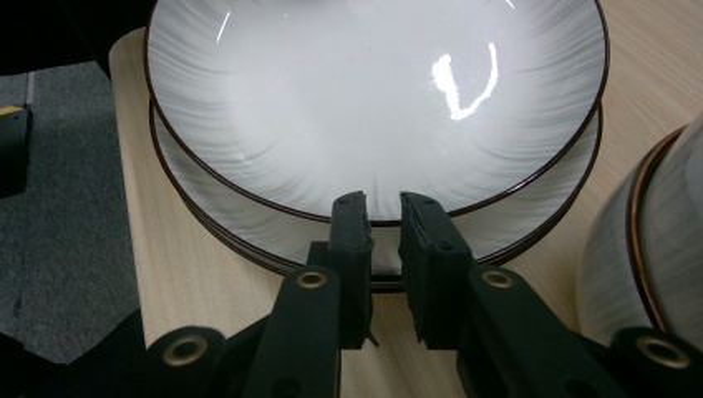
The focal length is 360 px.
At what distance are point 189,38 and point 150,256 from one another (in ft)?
0.324

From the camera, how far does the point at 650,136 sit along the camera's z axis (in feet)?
0.594

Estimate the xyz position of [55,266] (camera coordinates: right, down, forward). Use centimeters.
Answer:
(-66.6, 15.3, 80.7)

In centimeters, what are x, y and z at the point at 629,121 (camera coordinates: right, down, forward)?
(14.5, -4.0, 18.7)

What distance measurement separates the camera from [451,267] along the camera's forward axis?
7.3 cm

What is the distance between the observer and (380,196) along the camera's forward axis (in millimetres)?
150

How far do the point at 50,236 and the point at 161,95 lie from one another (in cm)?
96.4

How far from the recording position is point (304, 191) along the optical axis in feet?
0.485

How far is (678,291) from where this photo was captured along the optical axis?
70 mm

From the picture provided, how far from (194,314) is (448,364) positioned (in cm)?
9.8

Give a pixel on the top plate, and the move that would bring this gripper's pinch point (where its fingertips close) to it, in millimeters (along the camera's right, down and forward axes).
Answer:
(373,85), offset (3, -63, 67)

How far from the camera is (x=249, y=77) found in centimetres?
17.5

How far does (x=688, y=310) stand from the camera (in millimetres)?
67

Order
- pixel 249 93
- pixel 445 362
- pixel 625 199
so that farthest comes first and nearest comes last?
pixel 249 93
pixel 445 362
pixel 625 199

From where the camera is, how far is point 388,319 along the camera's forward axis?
13.7cm

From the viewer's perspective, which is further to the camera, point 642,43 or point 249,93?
point 642,43

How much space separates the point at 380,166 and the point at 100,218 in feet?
3.091

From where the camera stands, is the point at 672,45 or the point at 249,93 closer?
the point at 249,93
